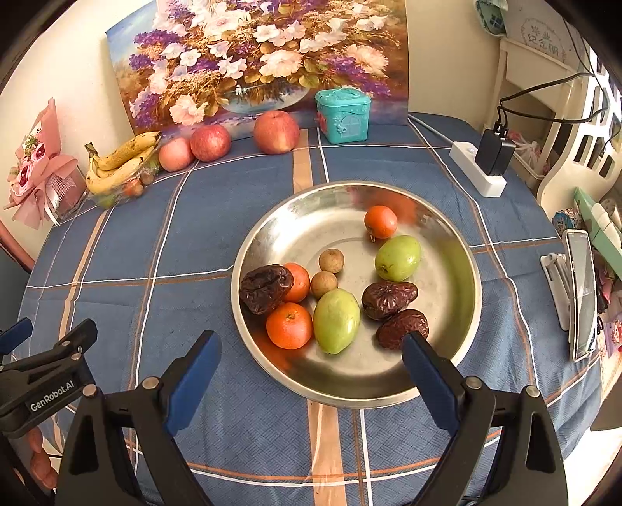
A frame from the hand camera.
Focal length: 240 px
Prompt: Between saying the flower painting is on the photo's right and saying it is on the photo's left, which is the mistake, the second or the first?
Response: the first

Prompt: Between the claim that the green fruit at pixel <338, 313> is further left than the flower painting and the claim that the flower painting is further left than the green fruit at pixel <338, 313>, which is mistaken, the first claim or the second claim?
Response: the first claim

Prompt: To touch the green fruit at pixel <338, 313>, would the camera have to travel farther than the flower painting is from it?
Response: no

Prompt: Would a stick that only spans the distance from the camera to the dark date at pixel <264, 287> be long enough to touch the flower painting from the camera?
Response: no

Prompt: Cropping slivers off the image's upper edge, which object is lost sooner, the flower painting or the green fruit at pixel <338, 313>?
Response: the flower painting

